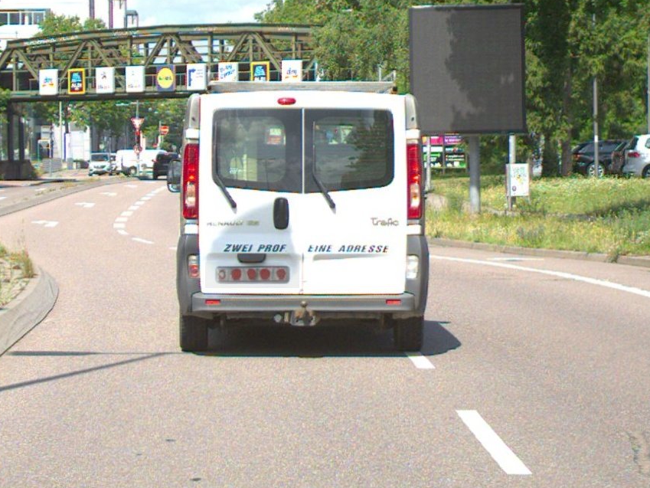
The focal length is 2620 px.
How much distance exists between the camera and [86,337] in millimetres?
21473

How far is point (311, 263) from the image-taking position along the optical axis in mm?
18557

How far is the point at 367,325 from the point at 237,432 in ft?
15.4

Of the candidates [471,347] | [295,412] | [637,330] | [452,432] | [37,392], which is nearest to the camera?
[452,432]

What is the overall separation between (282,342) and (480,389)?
14.4ft

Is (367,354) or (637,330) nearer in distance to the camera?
(367,354)

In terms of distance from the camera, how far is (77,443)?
13.8m

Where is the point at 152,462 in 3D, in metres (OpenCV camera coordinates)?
(-0.85, 1.07, 12.95)

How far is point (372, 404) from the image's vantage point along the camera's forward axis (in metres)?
16.0

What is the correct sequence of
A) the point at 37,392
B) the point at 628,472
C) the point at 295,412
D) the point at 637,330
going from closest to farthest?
the point at 628,472 → the point at 295,412 → the point at 37,392 → the point at 637,330

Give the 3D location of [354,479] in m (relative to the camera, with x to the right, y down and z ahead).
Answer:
(0.14, 1.09, 12.34)

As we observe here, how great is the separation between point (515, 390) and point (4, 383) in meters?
3.36

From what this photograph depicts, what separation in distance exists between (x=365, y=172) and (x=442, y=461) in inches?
308

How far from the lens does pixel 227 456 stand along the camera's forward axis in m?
13.3

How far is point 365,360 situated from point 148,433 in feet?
17.9

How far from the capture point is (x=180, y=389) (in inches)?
669

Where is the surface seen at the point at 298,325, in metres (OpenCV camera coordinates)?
(-0.18, 0.58, 18.55)

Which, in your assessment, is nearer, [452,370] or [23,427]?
[23,427]

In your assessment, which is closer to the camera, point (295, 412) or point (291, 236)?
point (295, 412)

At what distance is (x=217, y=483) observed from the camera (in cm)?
1215

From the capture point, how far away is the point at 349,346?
68.2ft

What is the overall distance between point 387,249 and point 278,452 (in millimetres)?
5279

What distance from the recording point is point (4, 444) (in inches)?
537
